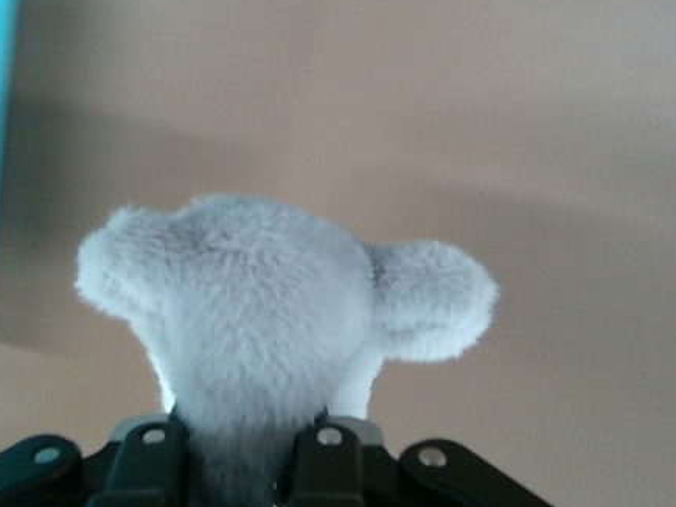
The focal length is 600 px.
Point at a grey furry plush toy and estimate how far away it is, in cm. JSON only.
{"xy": [269, 318], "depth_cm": 12.2}
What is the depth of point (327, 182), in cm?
34.6
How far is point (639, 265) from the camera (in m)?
0.344
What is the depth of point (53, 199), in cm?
36.2
